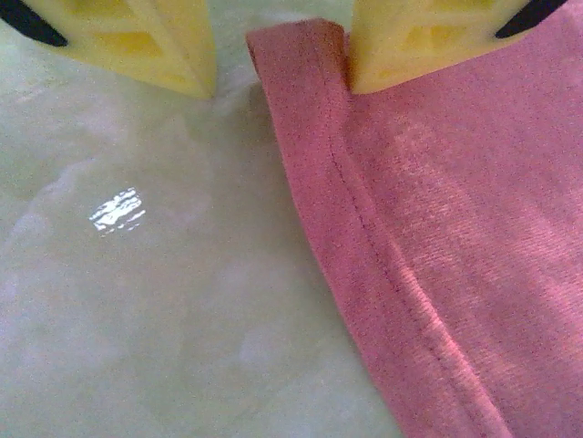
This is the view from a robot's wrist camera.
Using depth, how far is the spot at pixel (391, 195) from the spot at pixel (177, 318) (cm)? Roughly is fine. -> 6
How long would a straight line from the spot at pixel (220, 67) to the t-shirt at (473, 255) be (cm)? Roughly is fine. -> 8
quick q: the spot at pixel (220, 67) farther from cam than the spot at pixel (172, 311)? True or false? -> true
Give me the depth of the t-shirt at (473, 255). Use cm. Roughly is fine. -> 8
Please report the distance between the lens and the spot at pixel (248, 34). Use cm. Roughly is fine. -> 8
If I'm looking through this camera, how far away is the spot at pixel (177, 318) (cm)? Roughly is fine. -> 7
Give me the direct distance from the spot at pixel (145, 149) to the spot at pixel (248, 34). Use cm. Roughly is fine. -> 4
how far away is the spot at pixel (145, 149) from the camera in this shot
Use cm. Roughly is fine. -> 9
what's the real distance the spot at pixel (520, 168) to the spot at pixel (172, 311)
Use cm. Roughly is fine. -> 9
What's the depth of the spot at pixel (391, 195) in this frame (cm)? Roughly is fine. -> 8
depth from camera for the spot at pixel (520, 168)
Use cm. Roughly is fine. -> 9
